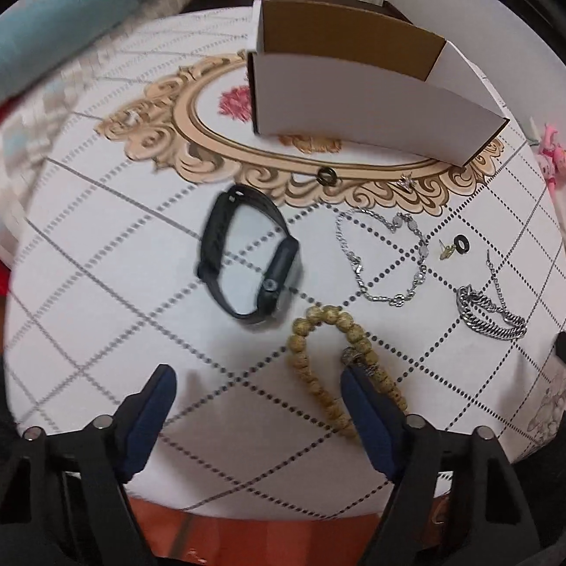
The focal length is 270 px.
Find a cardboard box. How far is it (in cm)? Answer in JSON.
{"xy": [421, 101], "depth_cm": 10.6}
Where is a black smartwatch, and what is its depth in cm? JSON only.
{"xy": [283, 272], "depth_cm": 11.6}
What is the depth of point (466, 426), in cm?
12.6
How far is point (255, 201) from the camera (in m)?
0.150
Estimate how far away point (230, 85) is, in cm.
17.3
